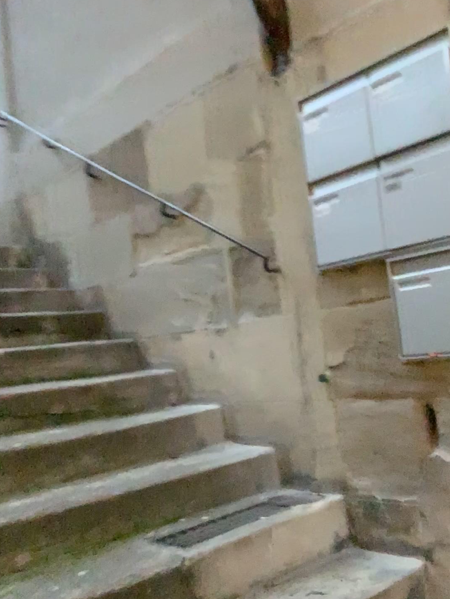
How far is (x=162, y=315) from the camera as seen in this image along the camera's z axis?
3221mm

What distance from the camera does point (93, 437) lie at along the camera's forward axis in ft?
7.93

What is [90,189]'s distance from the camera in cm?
371

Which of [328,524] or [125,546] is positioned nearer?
[125,546]

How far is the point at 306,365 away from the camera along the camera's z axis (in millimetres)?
2471

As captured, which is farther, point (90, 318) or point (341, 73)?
point (90, 318)

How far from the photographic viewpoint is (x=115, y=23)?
3606 millimetres

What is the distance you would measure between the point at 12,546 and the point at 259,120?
5.87ft

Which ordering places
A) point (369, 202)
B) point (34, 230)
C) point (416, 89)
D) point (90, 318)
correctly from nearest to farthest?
point (416, 89) < point (369, 202) < point (90, 318) < point (34, 230)

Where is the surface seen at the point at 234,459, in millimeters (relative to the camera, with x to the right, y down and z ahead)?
(35, 578, 2418)

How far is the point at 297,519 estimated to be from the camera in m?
2.15

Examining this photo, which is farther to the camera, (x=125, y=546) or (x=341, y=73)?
(x=341, y=73)

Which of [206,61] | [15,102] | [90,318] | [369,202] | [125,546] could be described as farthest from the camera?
[15,102]

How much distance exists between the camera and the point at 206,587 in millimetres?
1868

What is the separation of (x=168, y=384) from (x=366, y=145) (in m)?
1.34

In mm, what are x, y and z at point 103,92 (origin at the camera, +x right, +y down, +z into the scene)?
(-664, -1127, 3662)

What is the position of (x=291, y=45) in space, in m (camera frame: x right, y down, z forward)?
(0.25, -0.95, 2.53)

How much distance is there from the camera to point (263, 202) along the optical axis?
2655 mm

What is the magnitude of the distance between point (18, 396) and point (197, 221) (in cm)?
106

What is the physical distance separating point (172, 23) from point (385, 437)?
216 cm

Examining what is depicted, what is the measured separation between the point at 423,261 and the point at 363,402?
21.1 inches

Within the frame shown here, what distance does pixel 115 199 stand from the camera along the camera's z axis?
3527 mm

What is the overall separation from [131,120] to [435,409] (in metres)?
2.17
